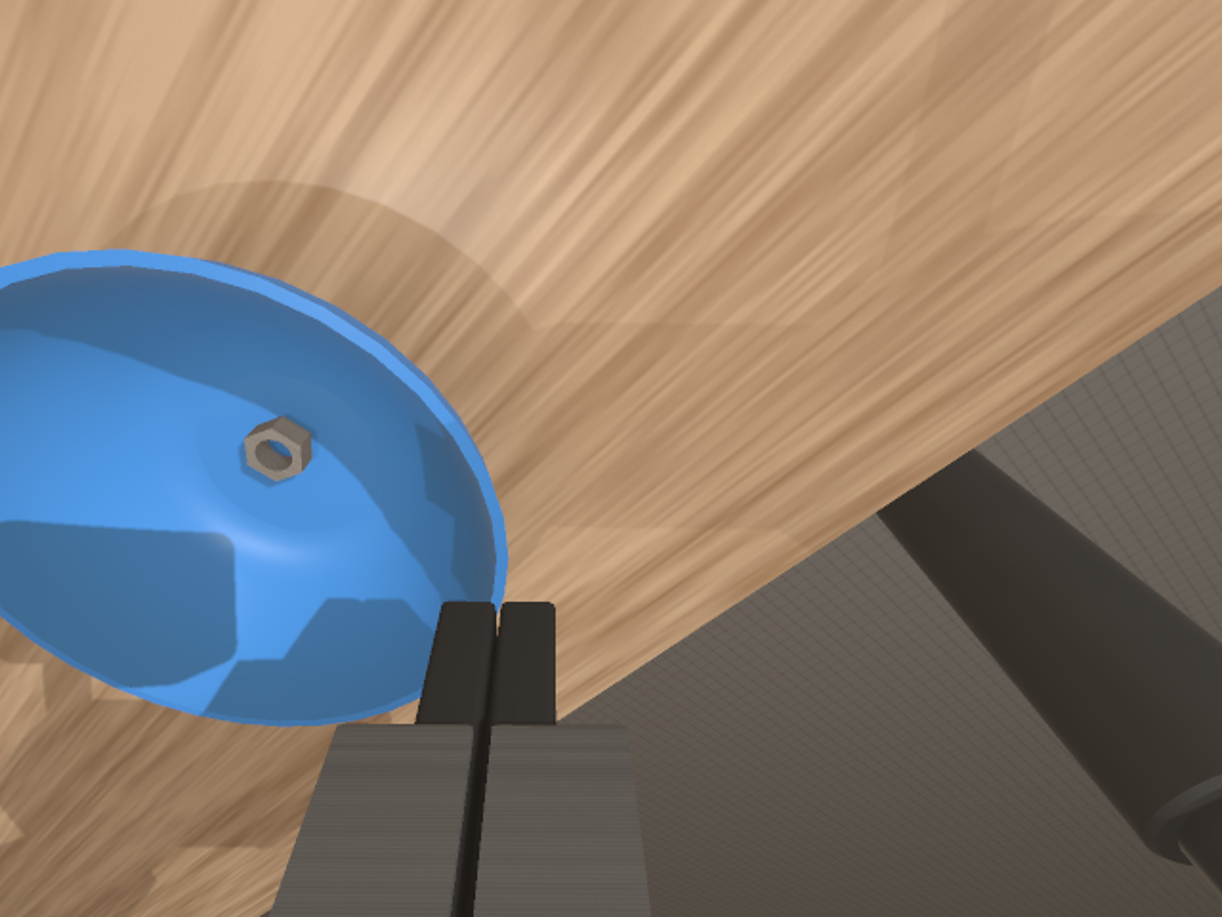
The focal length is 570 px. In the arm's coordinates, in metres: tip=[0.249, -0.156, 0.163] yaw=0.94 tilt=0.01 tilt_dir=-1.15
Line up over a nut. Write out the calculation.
Nut: at (273, 459)
Going straight down, the gripper lands at: (518, 461)
Error right in the image ≈ -0.075 m
Error up in the image ≈ 0.004 m
Image right, in the arm's axes = (cos(yaw), sin(yaw)) = (cos(0.94), sin(0.94)) = (0.590, 0.808)
Image up, in the arm's axes = (-sin(yaw), cos(yaw)) = (-0.808, 0.590)
Move = error right × image right + error up × image up = -0.075 × (0.590, 0.808) + 0.004 × (-0.808, 0.590) = (-0.047, -0.058) m
Goal = tip + move = (0.249, -0.156) + (-0.047, -0.058) = (0.202, -0.214) m
Distance to move = √((-0.047)² + (-0.058)²) = 0.075 m
Lined up before the move (within 0.02 m)? 0.075 ≥ 0.02, so no
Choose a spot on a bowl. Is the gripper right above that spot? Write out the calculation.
Bowl: at (157, 503)
Going straight down, the gripper lands at: (518, 461)
Error right in the image ≈ -0.115 m
Error up in the image ≈ -0.011 m
Image right, in the arm's axes = (cos(yaw), sin(yaw)) = (cos(0.94), sin(0.94)) = (0.590, 0.808)
Image up, in the arm's axes = (-sin(yaw), cos(yaw)) = (-0.808, 0.590)
Move = error right × image right + error up × image up = -0.115 × (0.590, 0.808) + (-0.011) × (-0.808, 0.590) = (-0.059, -0.099) m
Goal = tip + move = (0.249, -0.156) + (-0.059, -0.099) = (0.190, -0.255) m
Distance to move = √((-0.059)² + (-0.099)²) = 0.115 m
Lined up (within 0.02 m)? 0.115 ≥ 0.02, so no
